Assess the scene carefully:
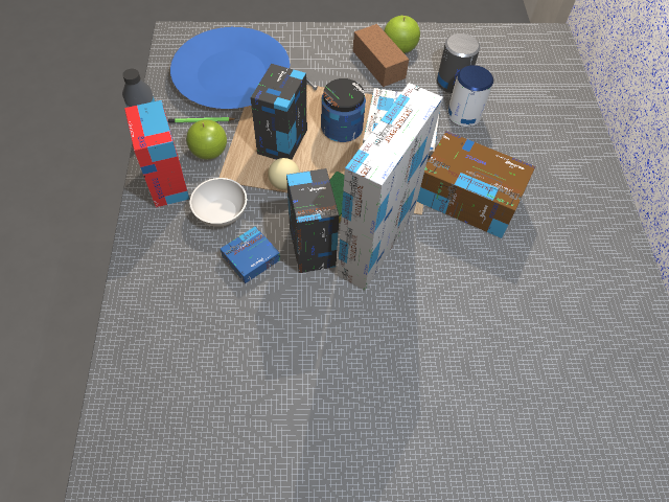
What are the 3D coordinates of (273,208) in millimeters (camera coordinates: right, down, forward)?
(-118, -82, 1147)

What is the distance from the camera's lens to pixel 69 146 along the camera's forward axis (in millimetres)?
2055

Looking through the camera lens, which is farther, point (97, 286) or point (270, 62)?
point (97, 286)

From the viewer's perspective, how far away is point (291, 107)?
3.582 feet

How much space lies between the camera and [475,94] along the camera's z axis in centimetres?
119.1

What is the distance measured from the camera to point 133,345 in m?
0.99

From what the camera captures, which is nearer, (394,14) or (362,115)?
(362,115)

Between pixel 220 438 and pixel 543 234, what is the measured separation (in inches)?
27.34

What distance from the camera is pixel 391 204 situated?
91.4 cm

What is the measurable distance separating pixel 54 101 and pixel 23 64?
0.26 metres

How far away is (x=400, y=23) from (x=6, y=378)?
1.38 m

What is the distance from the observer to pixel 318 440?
0.92 metres

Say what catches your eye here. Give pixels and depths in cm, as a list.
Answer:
- can (469,95): 119.6 cm
- ball (280,172): 111.9 cm
- plate (225,66): 134.0 cm
- box (313,220): 93.8 cm

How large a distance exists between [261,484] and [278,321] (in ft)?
0.87

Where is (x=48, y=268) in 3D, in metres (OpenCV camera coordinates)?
(-0.869, 0.052, 1.803)

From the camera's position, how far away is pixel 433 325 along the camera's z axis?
1027 mm

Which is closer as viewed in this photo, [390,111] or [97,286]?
[390,111]

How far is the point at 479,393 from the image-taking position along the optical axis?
38.05 inches
